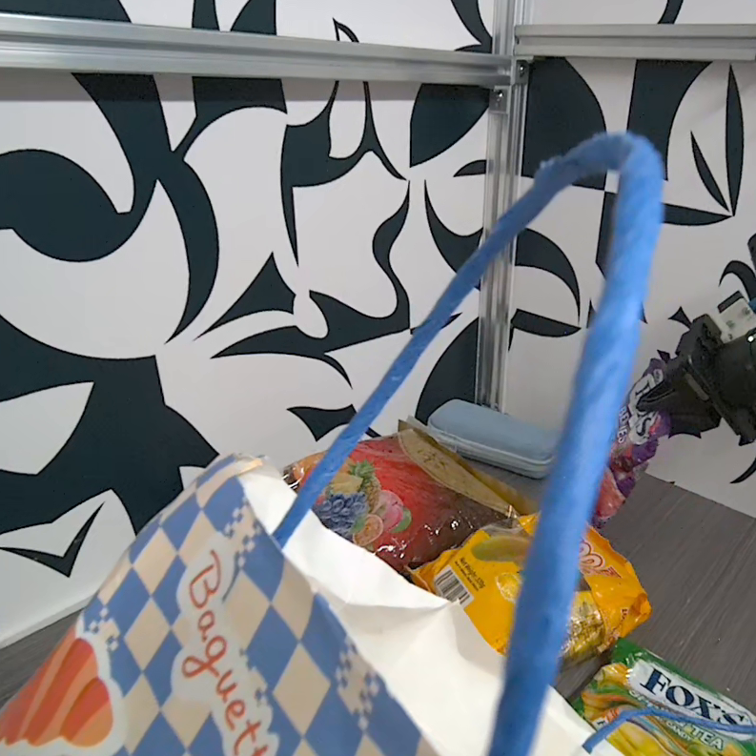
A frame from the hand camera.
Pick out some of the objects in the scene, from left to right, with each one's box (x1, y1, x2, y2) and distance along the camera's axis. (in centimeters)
- red candy bag: [284, 420, 532, 574]; 59.9 cm
- yellow snack bag: [414, 515, 651, 667]; 52.0 cm
- blue case: [427, 399, 558, 479]; 77.7 cm

